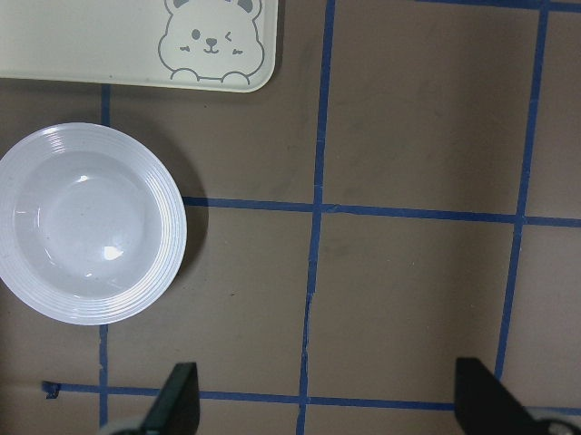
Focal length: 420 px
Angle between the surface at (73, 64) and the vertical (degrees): 89
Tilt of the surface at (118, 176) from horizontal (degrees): 32
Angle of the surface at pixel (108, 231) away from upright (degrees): 89
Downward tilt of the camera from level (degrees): 83
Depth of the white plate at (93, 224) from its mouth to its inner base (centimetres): 3
